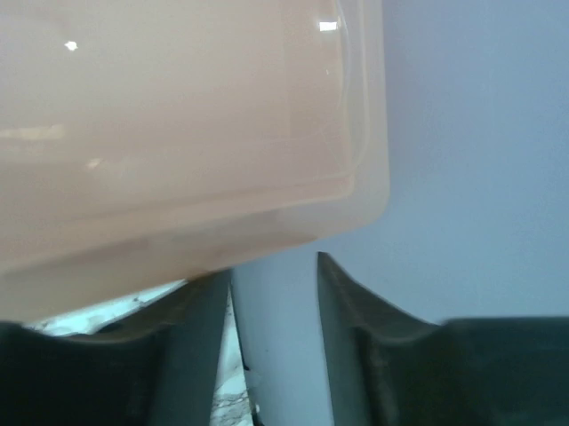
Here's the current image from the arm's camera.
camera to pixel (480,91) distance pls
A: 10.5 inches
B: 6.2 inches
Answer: B
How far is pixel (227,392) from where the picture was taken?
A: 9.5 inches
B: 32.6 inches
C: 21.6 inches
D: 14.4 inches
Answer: D
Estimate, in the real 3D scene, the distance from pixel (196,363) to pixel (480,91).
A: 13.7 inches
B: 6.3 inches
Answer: B
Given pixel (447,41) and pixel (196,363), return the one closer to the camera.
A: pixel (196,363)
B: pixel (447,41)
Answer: A
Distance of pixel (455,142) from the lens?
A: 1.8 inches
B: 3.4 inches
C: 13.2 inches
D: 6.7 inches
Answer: D
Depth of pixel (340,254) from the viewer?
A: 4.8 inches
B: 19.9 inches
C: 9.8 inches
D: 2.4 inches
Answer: C
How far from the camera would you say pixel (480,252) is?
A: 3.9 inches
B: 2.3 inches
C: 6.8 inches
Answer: C
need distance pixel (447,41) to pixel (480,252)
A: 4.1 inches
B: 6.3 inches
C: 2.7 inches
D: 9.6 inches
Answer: A
